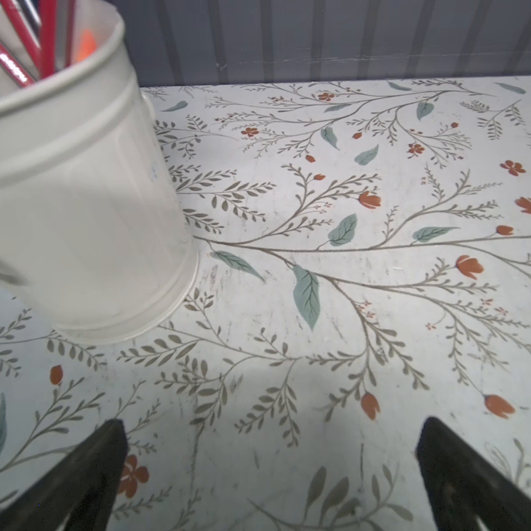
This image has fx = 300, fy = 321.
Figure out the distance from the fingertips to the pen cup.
Approx. 10.4 cm
